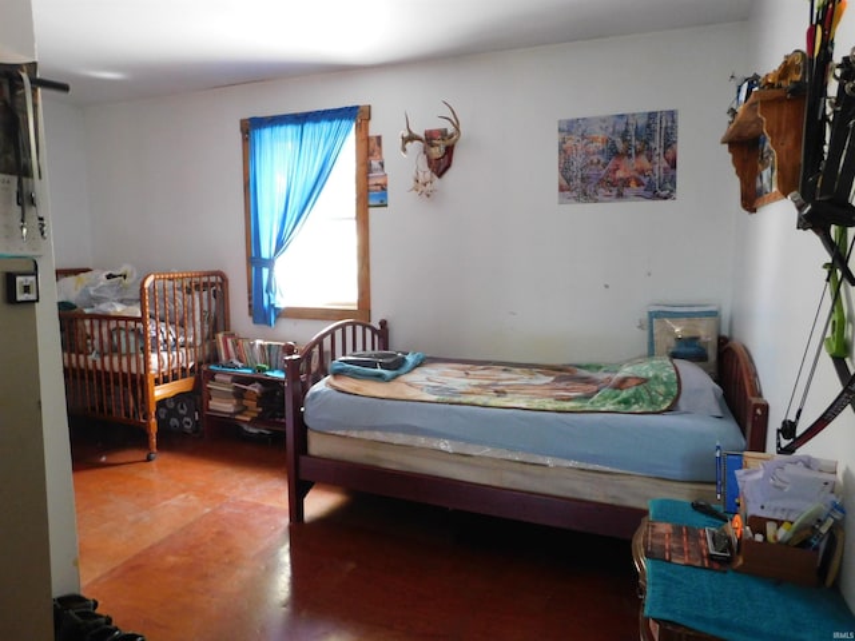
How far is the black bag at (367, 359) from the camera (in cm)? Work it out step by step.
Edge pixels: (338, 358), (404, 362)
Physical span ≈ 35.3 cm
Apparent span = √((404 - 338)² + (362 - 358)²) = 66 px
Focal length ≈ 560 px
Depth = focal length · physical span / apparent span = 560 · 35.3 / 66 = 299.5 cm
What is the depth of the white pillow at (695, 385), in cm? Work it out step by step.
Edge pixels: (694, 363), (694, 414)
Physical span ≈ 20.2 cm
Apparent span = 414 - 363 = 51 px
Depth = focal length · physical span / apparent span = 560 · 20.2 / 51 = 221.8 cm
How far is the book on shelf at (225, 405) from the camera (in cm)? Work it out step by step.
Edge pixels: (207, 405), (243, 407)
Physical span ≈ 24.3 cm
Apparent span = √((243 - 207)² + (407 - 405)²) = 36 px
Depth = focal length · physical span / apparent span = 560 · 24.3 / 36 = 378.0 cm
